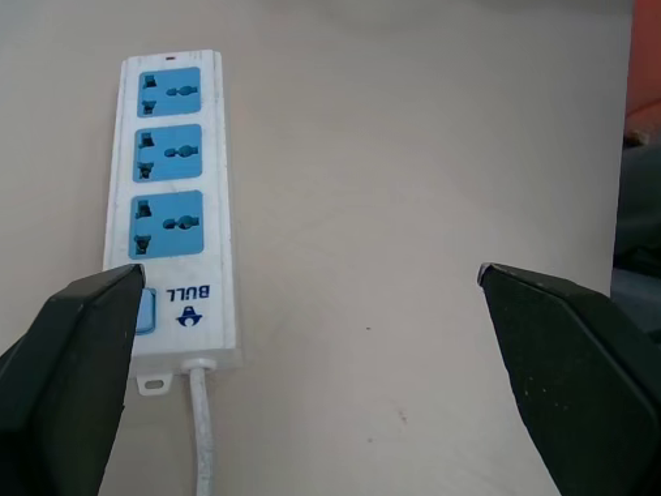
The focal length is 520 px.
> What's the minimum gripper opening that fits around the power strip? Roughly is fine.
about 54 millimeters
